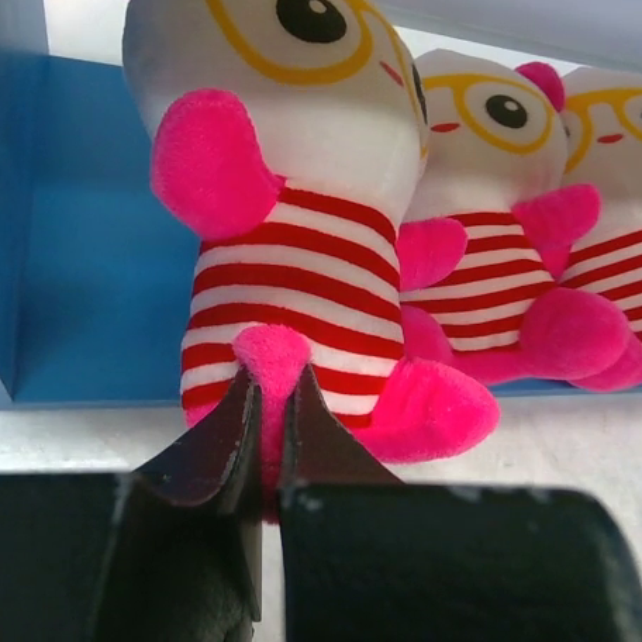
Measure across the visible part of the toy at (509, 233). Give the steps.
Physical span ≈ 15.7 cm
Endpoints: (498, 64), (519, 377)
Span in pixels = √((519 − 498)² + (377 − 64)²) = 314 px
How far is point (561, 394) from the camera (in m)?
0.328
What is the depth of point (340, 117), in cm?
16.2
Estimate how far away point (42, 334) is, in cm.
24.1
